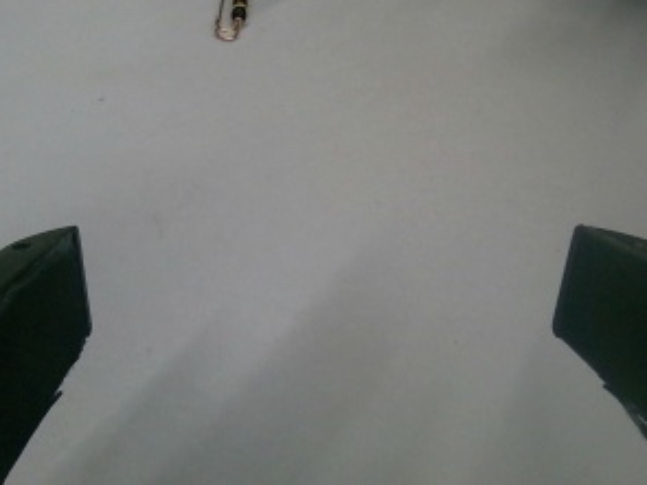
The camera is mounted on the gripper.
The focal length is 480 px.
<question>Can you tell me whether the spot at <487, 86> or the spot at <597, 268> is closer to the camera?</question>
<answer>That would be the spot at <597, 268>.</answer>
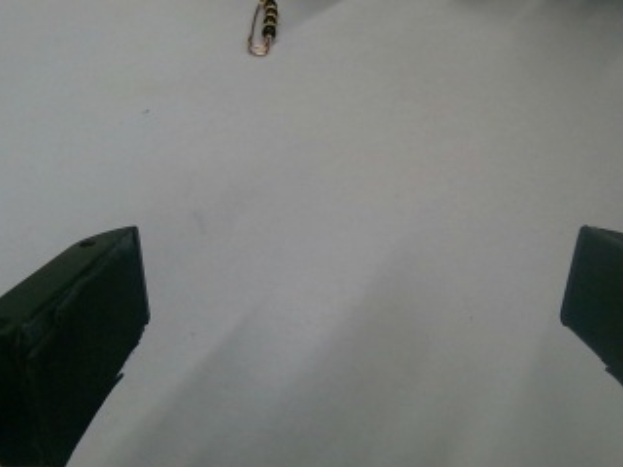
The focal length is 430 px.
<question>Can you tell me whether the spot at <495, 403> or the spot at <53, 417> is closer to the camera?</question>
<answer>That would be the spot at <53, 417>.</answer>
